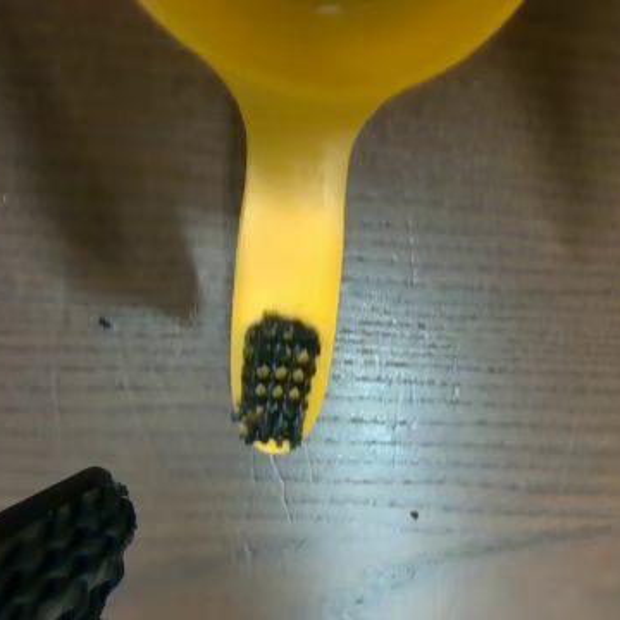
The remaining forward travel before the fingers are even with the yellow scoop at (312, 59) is 0.029 metres.
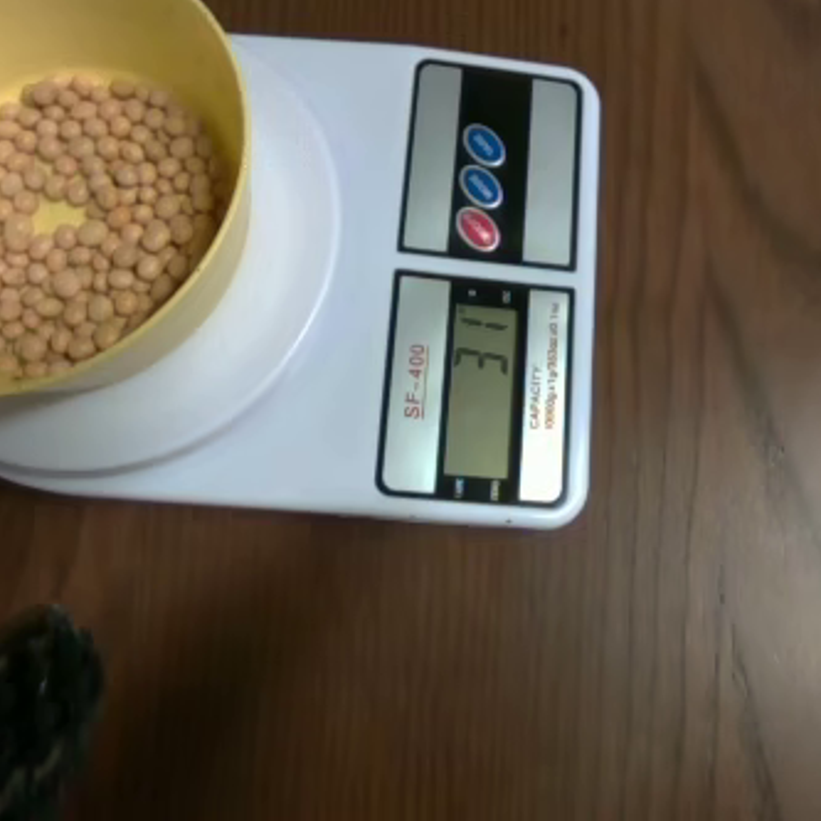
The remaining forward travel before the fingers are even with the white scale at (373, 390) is 0.140 metres.
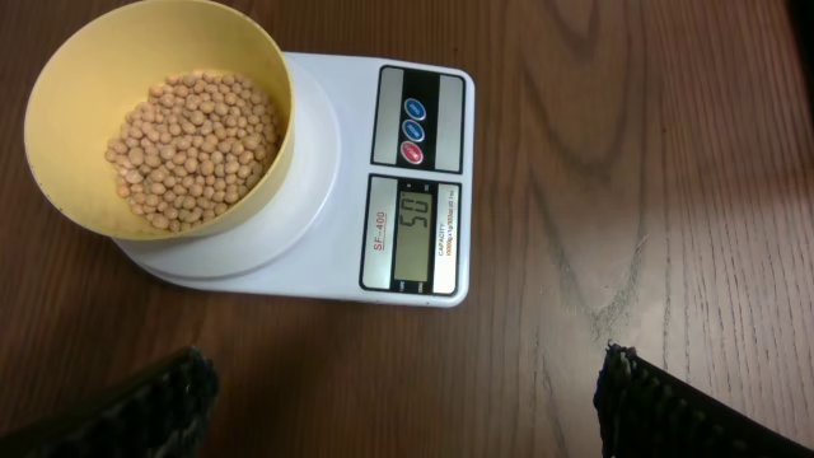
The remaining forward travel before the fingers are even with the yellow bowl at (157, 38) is 0.161 metres.
